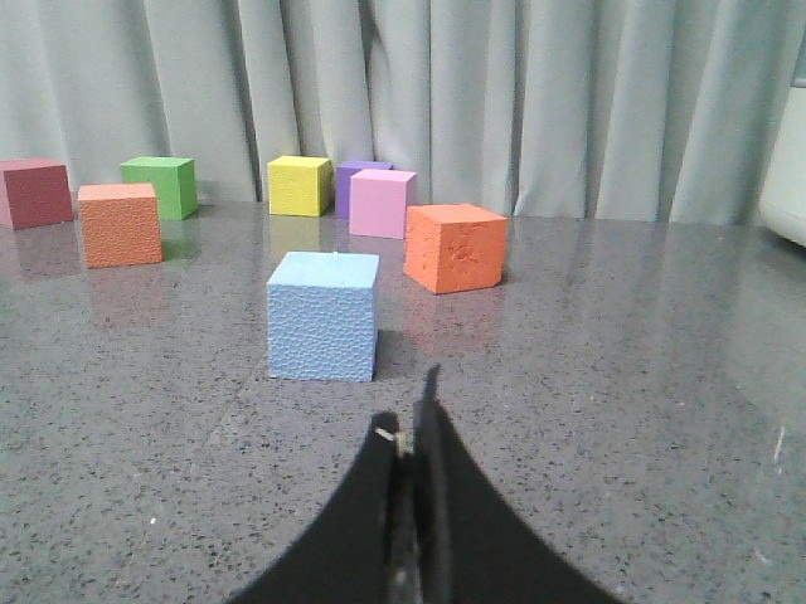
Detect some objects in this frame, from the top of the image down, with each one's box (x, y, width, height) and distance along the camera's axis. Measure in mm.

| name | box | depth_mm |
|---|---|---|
| white curtain | [0, 0, 806, 224] | 713 |
| white rounded object | [759, 87, 47, 160] | 635 |
| yellow cube | [267, 156, 65, 60] | 712 |
| green cube | [121, 157, 77, 63] | 670 |
| pink cube | [0, 159, 73, 71] | 634 |
| purple cube | [335, 161, 58, 58] | 700 |
| pink cube | [349, 169, 68, 70] | 641 |
| orange cube | [78, 182, 84, 86] | 525 |
| orange cube | [404, 204, 104, 89] | 490 |
| light blue cube | [267, 252, 112, 129] | 346 |

